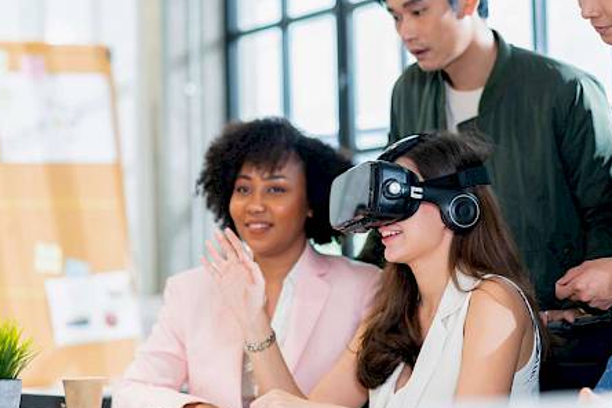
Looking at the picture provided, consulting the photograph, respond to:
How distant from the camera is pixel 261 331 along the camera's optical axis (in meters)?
2.81

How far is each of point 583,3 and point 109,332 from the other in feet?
11.1

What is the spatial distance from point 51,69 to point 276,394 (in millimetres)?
3549

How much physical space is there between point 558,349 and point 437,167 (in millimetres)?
518

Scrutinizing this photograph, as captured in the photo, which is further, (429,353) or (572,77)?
(572,77)

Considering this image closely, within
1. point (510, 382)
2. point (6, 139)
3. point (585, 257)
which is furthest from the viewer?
point (6, 139)

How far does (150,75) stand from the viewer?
624 cm

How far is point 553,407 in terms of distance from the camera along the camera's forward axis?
73 centimetres

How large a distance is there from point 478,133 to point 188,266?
341cm

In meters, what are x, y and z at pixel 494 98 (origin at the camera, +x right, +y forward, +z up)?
(0.47, 3.09, 0.26)

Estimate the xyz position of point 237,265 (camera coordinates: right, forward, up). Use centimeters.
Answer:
(-16, 285, -14)

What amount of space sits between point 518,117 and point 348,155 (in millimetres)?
495

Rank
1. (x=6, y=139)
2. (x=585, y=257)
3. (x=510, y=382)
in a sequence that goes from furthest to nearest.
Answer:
(x=6, y=139) → (x=585, y=257) → (x=510, y=382)

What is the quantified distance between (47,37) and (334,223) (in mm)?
3708

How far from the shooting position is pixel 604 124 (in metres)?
3.00

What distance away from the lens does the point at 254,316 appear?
2817 millimetres

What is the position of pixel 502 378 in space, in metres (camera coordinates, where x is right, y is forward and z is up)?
(0.37, 2.31, -0.33)

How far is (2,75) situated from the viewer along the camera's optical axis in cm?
546

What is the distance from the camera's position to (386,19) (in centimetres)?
521

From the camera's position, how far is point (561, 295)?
2.61 meters

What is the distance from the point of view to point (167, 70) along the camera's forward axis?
6.23m

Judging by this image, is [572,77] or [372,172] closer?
[372,172]

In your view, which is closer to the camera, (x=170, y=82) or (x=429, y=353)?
(x=429, y=353)
